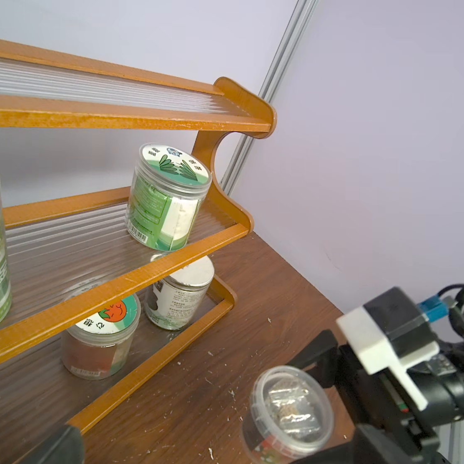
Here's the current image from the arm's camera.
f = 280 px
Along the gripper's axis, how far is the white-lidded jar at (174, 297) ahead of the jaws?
I'd say 27.0 centimetres.
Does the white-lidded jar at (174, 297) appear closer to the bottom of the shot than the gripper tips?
No.
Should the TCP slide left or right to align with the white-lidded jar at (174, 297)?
Should be left.
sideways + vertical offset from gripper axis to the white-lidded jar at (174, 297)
It's 5.3 centimetres to the left and 12.0 centimetres down in the gripper's frame.
